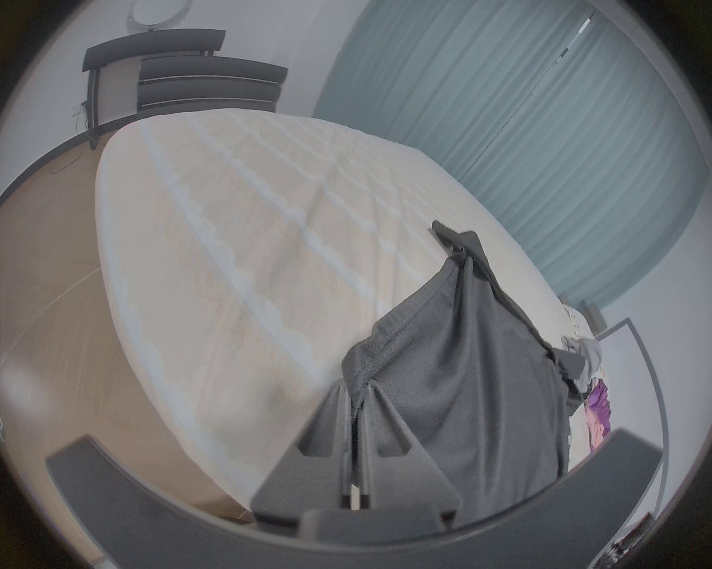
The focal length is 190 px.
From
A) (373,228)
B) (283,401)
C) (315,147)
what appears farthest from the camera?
(315,147)

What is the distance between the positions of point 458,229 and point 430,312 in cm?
29.8

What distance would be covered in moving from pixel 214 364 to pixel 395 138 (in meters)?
1.876

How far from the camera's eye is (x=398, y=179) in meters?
0.388

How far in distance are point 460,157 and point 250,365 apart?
171.1 centimetres

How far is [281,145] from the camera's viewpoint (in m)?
0.248

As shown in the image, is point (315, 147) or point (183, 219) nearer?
point (183, 219)

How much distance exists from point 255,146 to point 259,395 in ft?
0.976

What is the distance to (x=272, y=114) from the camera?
0.324 metres

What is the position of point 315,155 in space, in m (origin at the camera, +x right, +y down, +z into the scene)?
(-0.064, -0.208, 0.271)

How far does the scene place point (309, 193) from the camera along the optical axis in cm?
20.1

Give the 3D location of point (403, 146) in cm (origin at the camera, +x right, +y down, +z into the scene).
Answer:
(24.6, -70.6, 83.9)

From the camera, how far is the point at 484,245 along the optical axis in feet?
1.415

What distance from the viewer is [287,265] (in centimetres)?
14.0

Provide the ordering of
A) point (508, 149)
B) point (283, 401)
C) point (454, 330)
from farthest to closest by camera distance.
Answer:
point (508, 149) → point (454, 330) → point (283, 401)

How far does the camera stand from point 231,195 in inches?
5.89

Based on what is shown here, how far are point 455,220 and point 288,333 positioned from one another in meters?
0.443

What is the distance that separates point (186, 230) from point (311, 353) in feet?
0.427

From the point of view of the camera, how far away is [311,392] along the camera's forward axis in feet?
0.335

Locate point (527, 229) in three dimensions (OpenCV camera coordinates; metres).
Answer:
(1.306, -0.414, 1.124)

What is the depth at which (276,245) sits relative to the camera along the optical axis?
144 mm

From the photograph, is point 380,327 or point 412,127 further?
point 412,127

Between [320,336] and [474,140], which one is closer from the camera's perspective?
[320,336]
